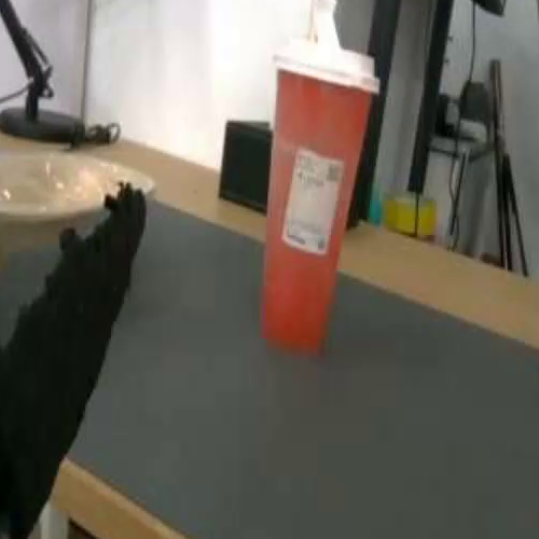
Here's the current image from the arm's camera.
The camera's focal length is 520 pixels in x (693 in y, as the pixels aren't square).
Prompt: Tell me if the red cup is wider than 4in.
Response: No

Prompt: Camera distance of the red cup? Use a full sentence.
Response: The distance from the camera to the red cup is 16.1in.

